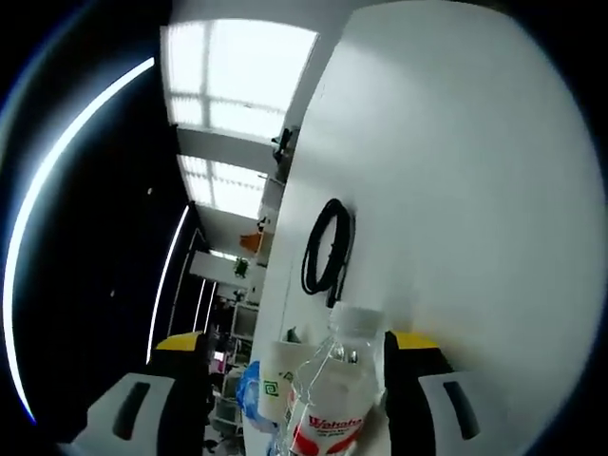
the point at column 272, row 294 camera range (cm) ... 71
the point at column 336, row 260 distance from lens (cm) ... 22
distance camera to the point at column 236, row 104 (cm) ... 234
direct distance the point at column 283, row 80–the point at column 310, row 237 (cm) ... 254
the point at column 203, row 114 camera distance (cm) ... 250
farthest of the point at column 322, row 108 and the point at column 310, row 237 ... point at column 322, row 108
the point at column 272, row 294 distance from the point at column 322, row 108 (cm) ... 77
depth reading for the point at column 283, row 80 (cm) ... 190
